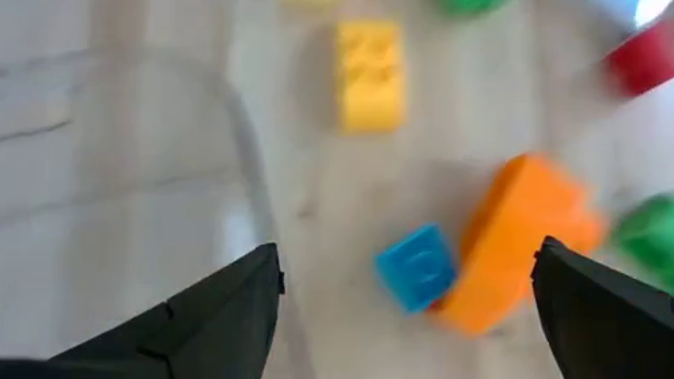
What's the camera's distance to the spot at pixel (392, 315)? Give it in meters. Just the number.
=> 0.226
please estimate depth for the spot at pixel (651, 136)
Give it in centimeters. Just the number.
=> 26.2
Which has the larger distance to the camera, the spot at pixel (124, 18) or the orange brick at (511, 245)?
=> spot at pixel (124, 18)
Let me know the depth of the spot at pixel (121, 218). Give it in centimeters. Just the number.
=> 22.4
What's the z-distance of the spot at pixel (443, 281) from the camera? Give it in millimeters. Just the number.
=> 210
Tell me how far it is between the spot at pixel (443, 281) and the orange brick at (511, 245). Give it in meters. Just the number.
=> 0.037
